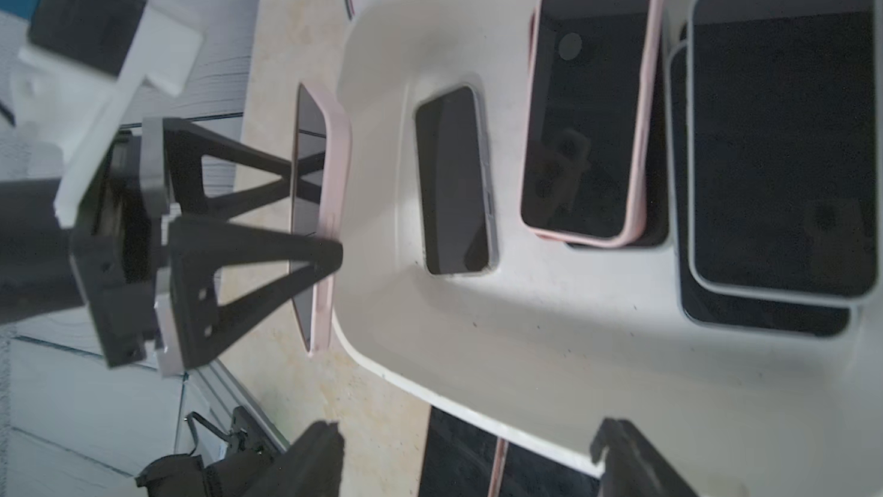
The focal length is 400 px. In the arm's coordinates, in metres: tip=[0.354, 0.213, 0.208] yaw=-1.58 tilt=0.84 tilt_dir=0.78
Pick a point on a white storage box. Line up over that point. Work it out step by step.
White storage box: at (815, 433)
Going straight down, the gripper lands at: (668, 305)
Error right in the image: about 0.065 m
Error up in the image: about -0.039 m
Image right, in the arm's axes = (cos(yaw), sin(yaw)) = (cos(-1.58), sin(-1.58)) = (-0.009, -1.000)
Image up, in the arm's axes = (-sin(yaw), cos(yaw)) = (1.000, -0.009)
Move = error right * image right + error up * image up = 0.065 * (-0.009, -1.000) + (-0.039) * (1.000, -0.009) = (-0.040, -0.065) m
New position = tip + move = (0.354, 0.213) + (-0.040, -0.065) = (0.314, 0.148) m
Distance to move = sqrt((-0.040)^2 + (-0.065)^2) = 0.076 m
Already lined up (within 0.02 m)? 0.076 >= 0.02, so no
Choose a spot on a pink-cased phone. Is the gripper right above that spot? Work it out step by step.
Pink-cased phone: at (635, 200)
Going straight down, the gripper lands at: (668, 305)
Error right in the image: about -0.004 m
Error up in the image: about 0.057 m
Image right, in the arm's axes = (cos(yaw), sin(yaw)) = (cos(-1.58), sin(-1.58)) = (-0.009, -1.000)
Image up, in the arm's axes = (-sin(yaw), cos(yaw)) = (1.000, -0.009)
Move = error right * image right + error up * image up = -0.004 * (-0.009, -1.000) + 0.057 * (1.000, -0.009) = (0.057, 0.003) m
New position = tip + move = (0.354, 0.213) + (0.057, 0.003) = (0.411, 0.216) m
Distance to move = sqrt(0.057^2 + 0.003^2) = 0.057 m
Lined up (within 0.02 m)? 0.057 >= 0.02, so no
